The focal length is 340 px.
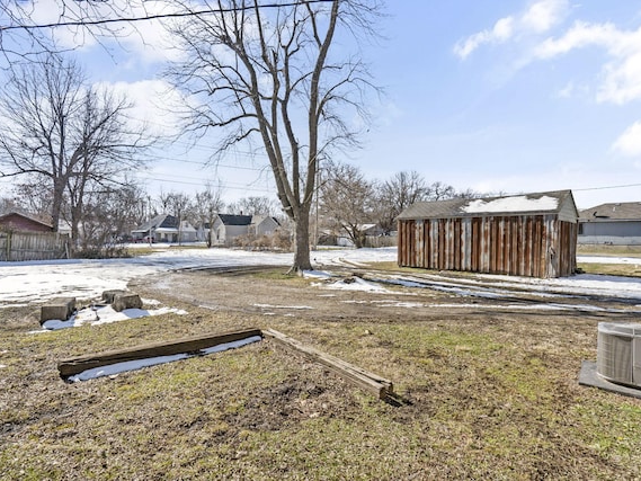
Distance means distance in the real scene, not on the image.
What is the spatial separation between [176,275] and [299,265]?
4.69m

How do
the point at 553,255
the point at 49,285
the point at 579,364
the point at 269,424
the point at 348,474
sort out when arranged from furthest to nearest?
1. the point at 553,255
2. the point at 49,285
3. the point at 579,364
4. the point at 269,424
5. the point at 348,474

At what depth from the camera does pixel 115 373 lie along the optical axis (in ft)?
11.4

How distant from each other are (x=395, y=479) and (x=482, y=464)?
0.60 meters

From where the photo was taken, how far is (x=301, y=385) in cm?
324

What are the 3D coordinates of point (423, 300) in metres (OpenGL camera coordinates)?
(2.36, -1.39, -7.95)

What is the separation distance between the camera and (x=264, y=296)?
325 inches

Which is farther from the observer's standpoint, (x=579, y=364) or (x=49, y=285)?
(x=49, y=285)

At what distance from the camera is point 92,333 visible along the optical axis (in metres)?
4.81

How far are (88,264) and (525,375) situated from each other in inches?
733

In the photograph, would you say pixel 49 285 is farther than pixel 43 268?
No

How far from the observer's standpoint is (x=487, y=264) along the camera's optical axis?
1332cm

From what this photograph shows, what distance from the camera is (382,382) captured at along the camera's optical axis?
309 cm

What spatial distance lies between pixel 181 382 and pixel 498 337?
4.29 metres

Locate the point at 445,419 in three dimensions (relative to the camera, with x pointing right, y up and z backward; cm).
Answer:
(98, -141, -271)

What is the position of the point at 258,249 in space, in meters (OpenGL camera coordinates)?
(-6.13, -0.90, -33.24)

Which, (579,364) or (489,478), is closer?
(489,478)

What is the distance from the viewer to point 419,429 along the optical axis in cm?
254

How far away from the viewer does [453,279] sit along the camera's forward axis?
454 inches

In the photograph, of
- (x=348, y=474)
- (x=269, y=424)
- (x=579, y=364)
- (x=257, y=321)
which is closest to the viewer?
(x=348, y=474)

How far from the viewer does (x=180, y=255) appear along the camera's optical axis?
2518cm

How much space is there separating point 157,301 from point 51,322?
7.30ft

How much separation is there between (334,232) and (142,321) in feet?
115
